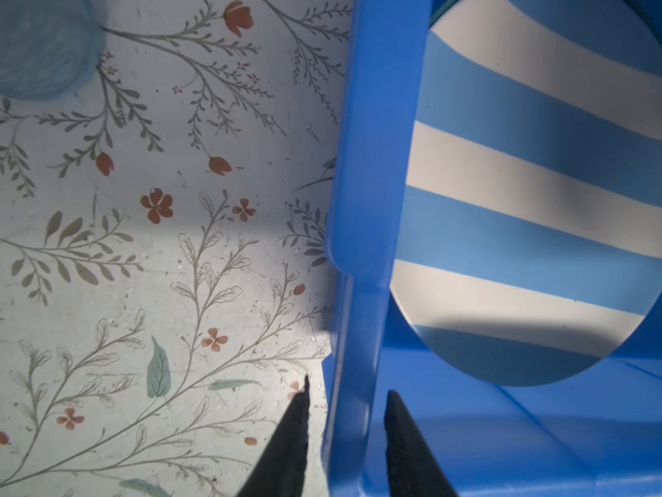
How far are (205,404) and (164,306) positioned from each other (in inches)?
2.49

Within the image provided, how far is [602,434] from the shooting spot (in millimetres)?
130

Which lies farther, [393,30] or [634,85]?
[634,85]

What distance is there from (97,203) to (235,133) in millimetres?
81

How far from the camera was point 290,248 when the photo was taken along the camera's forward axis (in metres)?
0.173

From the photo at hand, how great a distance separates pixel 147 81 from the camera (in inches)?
5.96

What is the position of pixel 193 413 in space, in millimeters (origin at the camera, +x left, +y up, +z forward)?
(85, -96, 177)

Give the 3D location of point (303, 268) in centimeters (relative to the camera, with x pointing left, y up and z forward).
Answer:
(1.7, -1.2, 17.6)

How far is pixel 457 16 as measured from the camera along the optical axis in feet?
0.411

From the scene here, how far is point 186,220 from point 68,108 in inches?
2.92

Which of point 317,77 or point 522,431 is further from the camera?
point 317,77

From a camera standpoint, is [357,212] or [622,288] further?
[622,288]

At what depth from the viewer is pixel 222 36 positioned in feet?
0.506

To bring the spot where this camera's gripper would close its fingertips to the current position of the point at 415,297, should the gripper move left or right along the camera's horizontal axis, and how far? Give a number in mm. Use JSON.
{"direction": "right", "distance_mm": 38}

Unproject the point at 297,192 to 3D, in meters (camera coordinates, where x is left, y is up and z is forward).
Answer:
(0.020, 0.032, 0.170)

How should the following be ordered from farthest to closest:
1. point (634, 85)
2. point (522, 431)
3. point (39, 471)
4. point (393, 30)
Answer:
1. point (39, 471)
2. point (634, 85)
3. point (522, 431)
4. point (393, 30)

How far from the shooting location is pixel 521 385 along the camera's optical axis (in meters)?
0.150

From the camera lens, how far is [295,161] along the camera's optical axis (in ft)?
0.551

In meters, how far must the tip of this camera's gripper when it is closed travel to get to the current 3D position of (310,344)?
0.091

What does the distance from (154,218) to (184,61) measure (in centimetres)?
8.1

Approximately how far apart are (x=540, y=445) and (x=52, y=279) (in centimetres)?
25.3

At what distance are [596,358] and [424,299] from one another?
0.390 ft

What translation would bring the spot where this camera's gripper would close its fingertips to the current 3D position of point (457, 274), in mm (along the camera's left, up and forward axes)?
(-62, 38, 48)

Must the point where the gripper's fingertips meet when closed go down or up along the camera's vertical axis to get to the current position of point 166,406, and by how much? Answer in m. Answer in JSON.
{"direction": "down", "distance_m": 0.039}

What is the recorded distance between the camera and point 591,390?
164 mm

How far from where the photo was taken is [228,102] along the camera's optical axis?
159mm

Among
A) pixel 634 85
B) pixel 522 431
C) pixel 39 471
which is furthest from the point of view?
pixel 39 471
